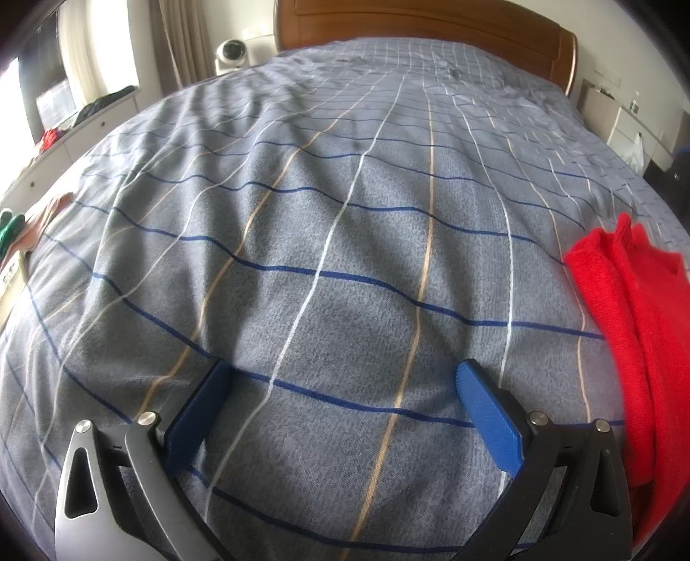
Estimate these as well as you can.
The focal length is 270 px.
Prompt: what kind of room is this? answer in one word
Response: bedroom

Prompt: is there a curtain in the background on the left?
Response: yes, there's a curtain hanging back there on the left.

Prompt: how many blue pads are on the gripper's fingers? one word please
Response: two

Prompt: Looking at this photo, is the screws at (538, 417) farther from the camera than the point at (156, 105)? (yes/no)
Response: No

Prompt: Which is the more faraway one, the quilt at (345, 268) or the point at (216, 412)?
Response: The quilt at (345, 268)

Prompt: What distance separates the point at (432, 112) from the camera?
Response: 274 mm

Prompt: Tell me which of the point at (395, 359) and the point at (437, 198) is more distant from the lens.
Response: The point at (437, 198)

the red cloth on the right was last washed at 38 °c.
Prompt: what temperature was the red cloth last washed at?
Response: 38 °c

